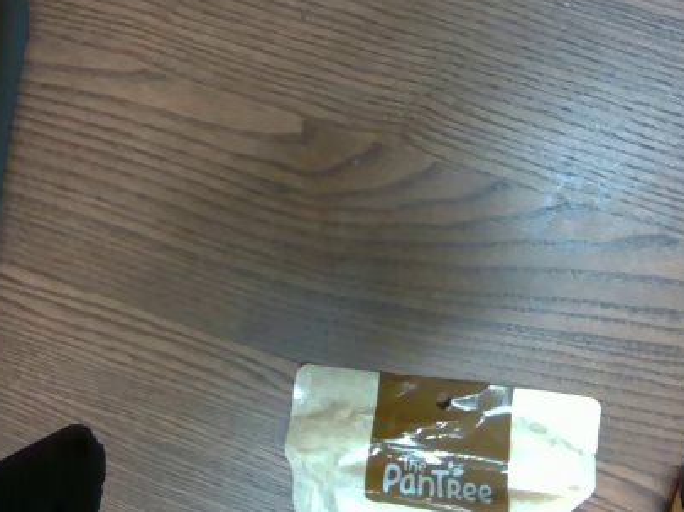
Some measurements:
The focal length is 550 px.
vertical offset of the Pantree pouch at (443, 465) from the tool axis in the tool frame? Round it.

Go 0.14 m down.

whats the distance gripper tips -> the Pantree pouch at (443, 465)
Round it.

The Pantree pouch at (443, 465) is 0.19 m away.

